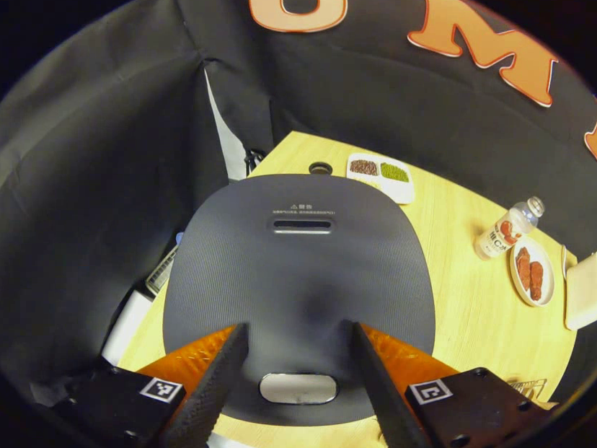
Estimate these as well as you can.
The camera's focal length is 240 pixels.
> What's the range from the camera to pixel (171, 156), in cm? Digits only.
73.0
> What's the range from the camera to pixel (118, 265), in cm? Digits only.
66.7
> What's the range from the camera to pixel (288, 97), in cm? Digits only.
64.6
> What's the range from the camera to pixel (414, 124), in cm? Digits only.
47.1
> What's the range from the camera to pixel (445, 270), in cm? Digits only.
35.5
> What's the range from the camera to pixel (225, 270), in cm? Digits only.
16.9
